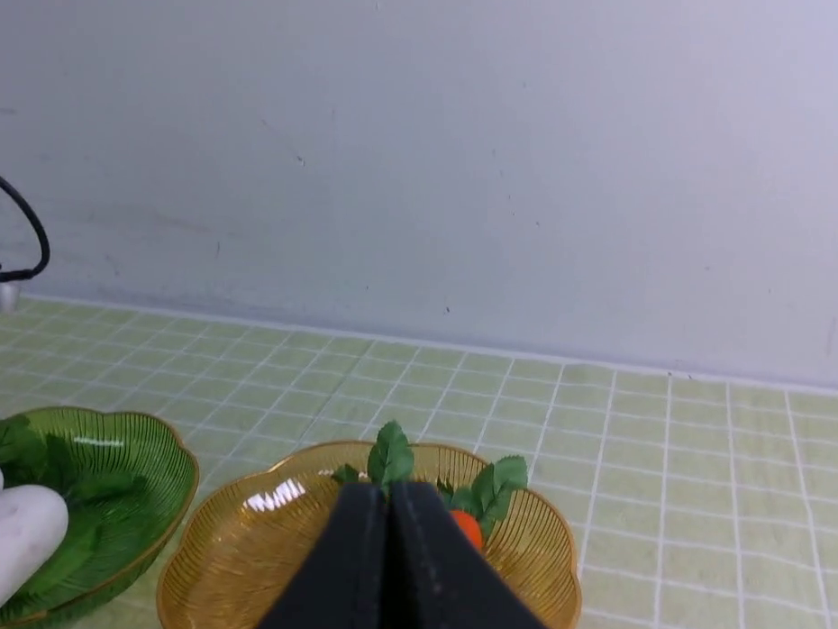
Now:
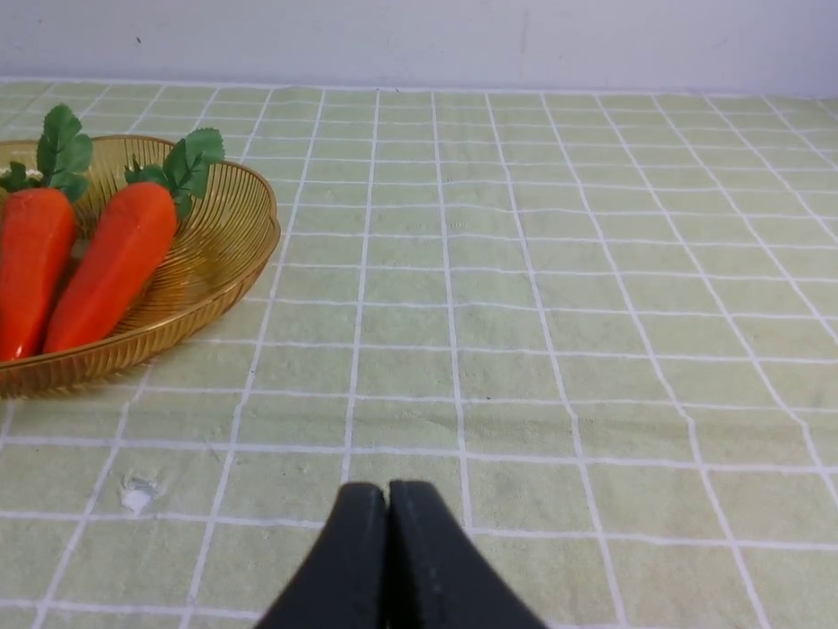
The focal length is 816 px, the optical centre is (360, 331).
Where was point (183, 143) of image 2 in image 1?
[492, 469]
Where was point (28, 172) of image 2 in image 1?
[359, 475]
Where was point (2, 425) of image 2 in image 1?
out of view
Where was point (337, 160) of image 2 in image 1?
[628, 470]
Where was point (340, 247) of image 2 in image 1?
[631, 591]
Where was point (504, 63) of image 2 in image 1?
[808, 363]
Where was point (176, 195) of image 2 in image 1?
[482, 521]
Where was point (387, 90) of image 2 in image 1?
[680, 377]
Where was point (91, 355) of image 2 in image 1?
out of view
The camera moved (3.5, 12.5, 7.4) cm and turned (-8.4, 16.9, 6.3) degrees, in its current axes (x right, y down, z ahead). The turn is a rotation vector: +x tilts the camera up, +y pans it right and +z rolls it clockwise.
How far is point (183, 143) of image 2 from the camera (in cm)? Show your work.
Match in image 1: (492, 469)
Lens distortion: small
Corrected for the turn = (492, 469) rotated by (8.4, -16.9, -6.3) degrees = (257, 345)
Shift in y = 345 - 143 = 202 px
Pixels from centre = 345 - 331 = 14 px
Depth = (focal length * move down - pixels from centre * move ahead) / shift = (816 * 12.5 - 14 * 7.4) / 202 = (10200 - 103.6) / 202 = 10096.4 / 202 = 50.0 cm
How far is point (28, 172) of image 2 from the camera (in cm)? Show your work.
Match in image 1: (359, 475)
Lens distortion: small
Corrected for the turn = (359, 475) rotated by (8.4, -16.9, -6.3) degrees = (123, 370)
Shift in y = 370 - 172 = 198 px
Pixels from centre = 370 - 331 = 39 px
Depth = (focal length * move down - pixels from centre * move ahead) / shift = (816 * 12.5 - 39 * 7.4) / 198 = (10200 - 288.6) / 198 = 9911.4 / 198 = 50.1 cm
